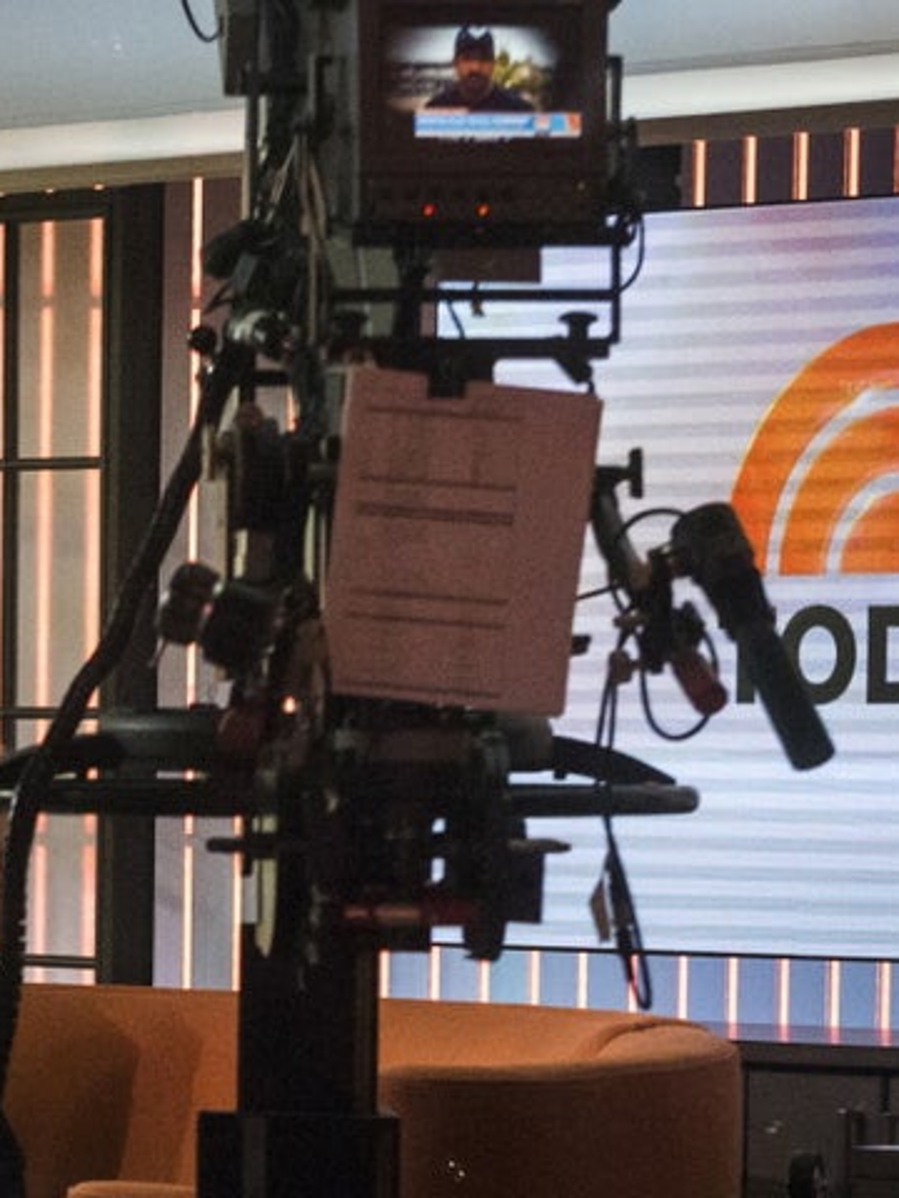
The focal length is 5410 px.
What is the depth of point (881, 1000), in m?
10.555
